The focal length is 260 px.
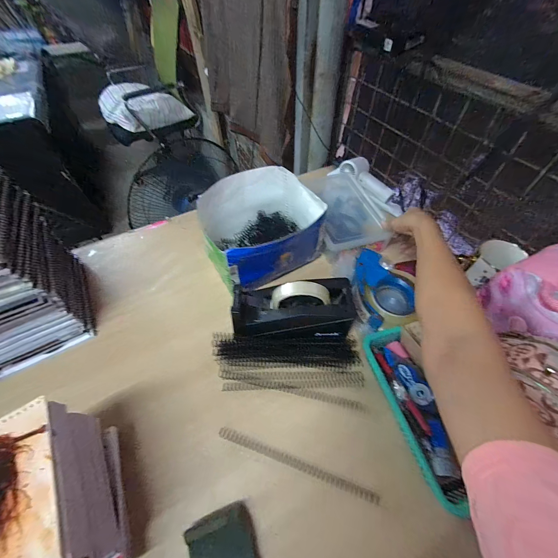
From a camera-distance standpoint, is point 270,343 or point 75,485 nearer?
point 75,485

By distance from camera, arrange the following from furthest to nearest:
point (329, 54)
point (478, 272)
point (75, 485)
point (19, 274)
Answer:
point (329, 54), point (478, 272), point (19, 274), point (75, 485)

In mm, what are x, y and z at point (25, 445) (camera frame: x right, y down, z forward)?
(-248, 163, 251)

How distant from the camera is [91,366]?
1.494ft

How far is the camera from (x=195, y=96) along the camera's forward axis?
1.998 metres

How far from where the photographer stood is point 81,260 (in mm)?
575

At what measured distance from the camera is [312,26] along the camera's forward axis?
59.1 cm

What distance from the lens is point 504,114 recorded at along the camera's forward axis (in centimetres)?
41.3

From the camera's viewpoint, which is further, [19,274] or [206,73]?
[206,73]

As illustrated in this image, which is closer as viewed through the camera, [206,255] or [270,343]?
[270,343]

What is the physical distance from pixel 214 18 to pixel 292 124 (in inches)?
29.03

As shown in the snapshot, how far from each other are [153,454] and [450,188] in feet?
2.347

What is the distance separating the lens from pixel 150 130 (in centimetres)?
191.9

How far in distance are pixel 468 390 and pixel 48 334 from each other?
1.968 feet

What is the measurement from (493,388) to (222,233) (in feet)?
1.736

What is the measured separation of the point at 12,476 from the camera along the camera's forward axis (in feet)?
0.781

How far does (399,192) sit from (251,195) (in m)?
0.373

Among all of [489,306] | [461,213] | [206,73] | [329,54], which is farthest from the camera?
[206,73]

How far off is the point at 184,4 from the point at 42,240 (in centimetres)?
156.7

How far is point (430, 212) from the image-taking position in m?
0.582

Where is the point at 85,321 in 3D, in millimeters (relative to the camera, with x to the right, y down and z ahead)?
(-355, 78, 472)

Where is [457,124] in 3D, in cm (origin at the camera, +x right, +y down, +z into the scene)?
(33.8, -29.2, 48.7)

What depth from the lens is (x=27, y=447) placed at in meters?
0.250
